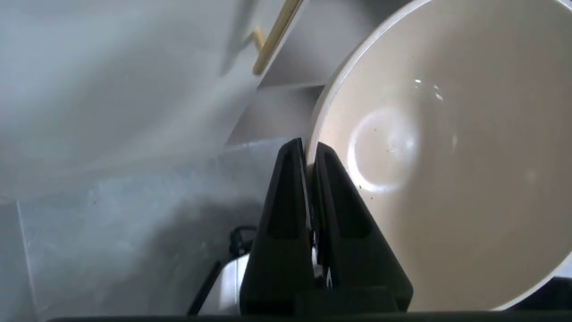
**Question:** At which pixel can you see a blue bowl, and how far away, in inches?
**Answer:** No blue bowl in this image.

**Question:** Give the pixel coordinates of the deep cream bowl.
**Answer:** x=446, y=153

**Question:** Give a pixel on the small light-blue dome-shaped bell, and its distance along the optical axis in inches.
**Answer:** No small light-blue dome-shaped bell in this image.

